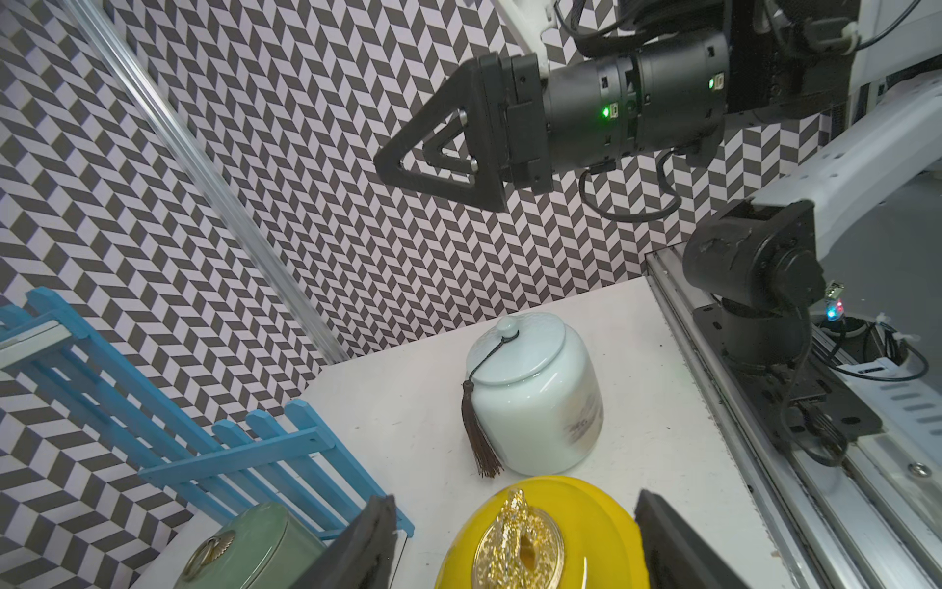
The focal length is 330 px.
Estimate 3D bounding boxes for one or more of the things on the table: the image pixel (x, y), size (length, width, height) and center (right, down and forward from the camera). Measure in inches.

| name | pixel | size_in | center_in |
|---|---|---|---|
| white ceramic jar | [537, 400] | [4.1, 2.8, 4.8] | [2.6, 3.9, 11.6] |

